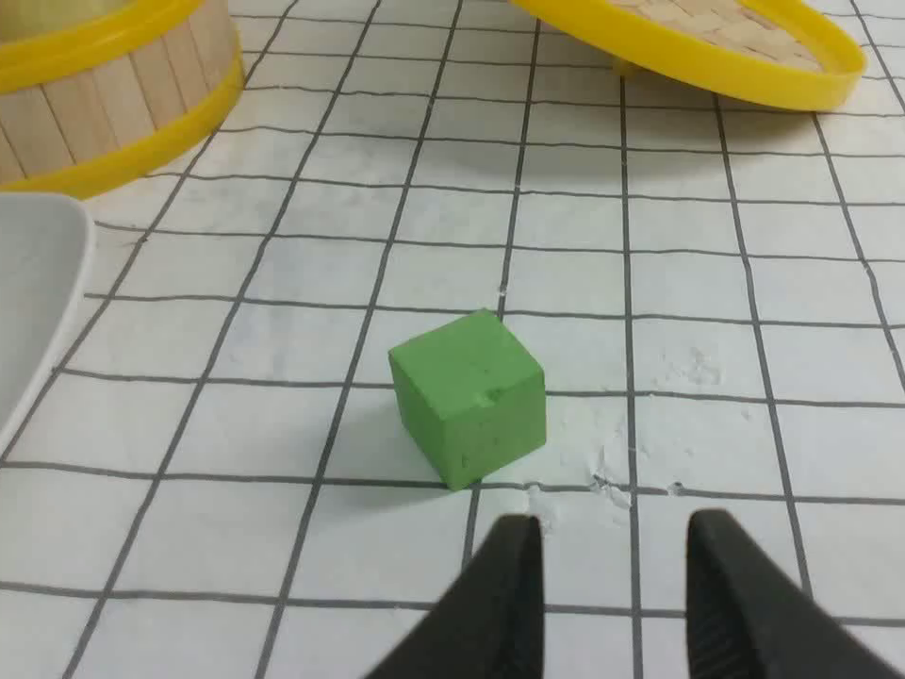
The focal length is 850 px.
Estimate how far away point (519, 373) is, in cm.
24.9
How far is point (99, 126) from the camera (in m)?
0.360
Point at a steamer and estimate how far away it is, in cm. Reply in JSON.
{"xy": [71, 105], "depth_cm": 34.7}
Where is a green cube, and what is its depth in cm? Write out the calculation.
Location: (469, 395)
Opposite edges: (436, 328), (508, 464)
Size in pixels = √((508 − 436)² + (464 − 328)²) = 154 px
True size ≈ 4.7 cm
Depth = focal length × true size ÷ size in pixels = 850 × 4.7 ÷ 154 = 25.9 cm
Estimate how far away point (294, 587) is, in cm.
23.8
